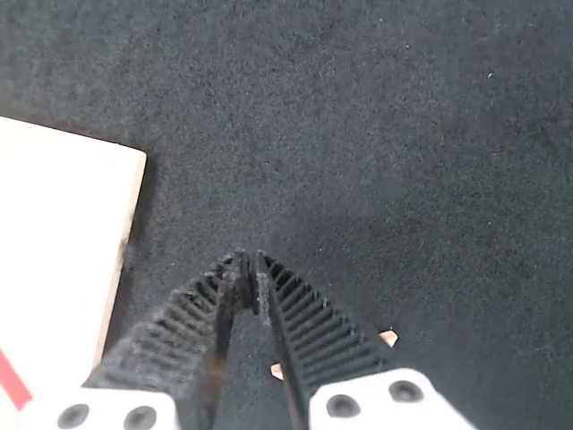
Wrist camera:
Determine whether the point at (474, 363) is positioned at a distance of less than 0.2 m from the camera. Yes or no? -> yes
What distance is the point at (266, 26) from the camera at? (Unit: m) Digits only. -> 0.156
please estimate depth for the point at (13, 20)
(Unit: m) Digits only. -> 0.152
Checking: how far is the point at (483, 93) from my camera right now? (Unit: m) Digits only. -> 0.160
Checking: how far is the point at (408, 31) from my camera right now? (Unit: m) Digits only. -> 0.159
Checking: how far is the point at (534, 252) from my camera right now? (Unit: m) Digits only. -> 0.161
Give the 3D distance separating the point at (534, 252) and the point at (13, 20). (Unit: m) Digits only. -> 0.218
